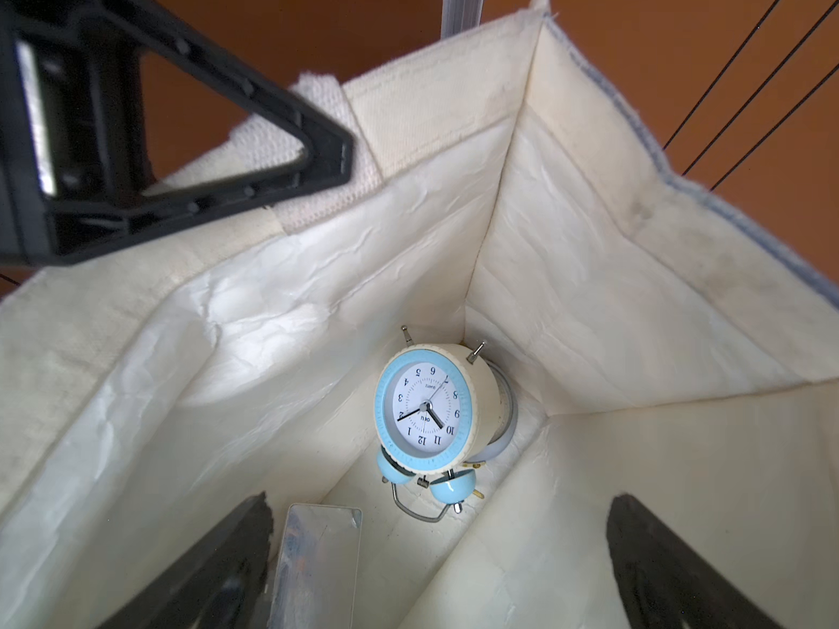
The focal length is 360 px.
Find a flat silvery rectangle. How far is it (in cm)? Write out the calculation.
Pixel: (320, 565)
Endpoints: (276, 569), (356, 578)
Span in pixels = √((356 - 276)² + (578 - 569)²) = 81 px
Real span ≈ 5.9 cm
Distance = focal length × real span / span in pixels = 360 × 5.9 / 81 = 26.2 cm
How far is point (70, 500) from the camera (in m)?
0.107
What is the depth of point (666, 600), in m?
0.074
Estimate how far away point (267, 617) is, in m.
0.241
